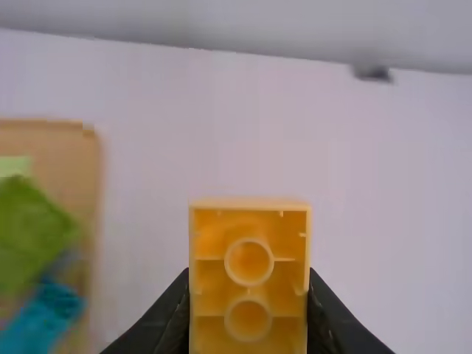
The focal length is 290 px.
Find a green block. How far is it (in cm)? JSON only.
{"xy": [31, 233], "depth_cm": 21.2}
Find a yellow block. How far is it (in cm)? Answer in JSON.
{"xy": [249, 276], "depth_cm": 7.7}
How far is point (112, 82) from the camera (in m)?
0.313
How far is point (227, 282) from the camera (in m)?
0.080
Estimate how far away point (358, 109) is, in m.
0.380
